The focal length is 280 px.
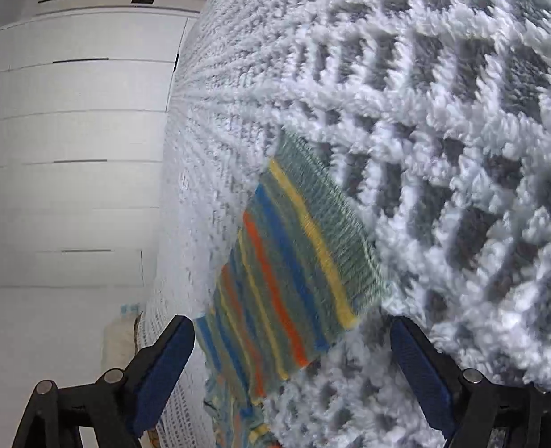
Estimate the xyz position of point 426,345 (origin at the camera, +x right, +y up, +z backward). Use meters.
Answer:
(0.054, -0.043, -0.080)

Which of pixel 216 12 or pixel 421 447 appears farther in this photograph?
pixel 216 12

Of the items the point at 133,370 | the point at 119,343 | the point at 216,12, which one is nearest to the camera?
the point at 133,370

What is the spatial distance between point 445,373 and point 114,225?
2645 millimetres

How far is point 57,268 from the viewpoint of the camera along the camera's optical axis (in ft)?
6.653

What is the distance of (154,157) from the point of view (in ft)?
7.134

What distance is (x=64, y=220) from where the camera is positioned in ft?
6.355

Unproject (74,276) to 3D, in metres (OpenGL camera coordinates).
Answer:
(-2.006, -0.483, -2.150)

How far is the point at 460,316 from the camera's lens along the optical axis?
8.6 centimetres

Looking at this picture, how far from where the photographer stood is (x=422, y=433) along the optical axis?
0.090 m

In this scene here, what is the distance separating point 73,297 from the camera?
2069 millimetres

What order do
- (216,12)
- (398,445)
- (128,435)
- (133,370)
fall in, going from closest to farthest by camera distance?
(128,435) → (133,370) → (398,445) → (216,12)

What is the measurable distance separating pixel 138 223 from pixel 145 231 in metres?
0.110

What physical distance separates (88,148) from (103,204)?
1.723 feet

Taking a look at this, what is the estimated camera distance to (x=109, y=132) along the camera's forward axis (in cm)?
189.4

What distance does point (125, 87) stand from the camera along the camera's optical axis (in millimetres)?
1812

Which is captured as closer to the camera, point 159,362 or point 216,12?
point 159,362

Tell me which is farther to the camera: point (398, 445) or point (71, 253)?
point (71, 253)

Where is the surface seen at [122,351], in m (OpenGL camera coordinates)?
(-1.115, -0.893, -1.590)

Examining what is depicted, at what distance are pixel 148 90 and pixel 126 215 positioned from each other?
1122 millimetres

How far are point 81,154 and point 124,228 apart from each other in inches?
31.90

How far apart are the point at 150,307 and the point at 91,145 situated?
56.77 inches

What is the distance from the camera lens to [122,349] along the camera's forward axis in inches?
63.11
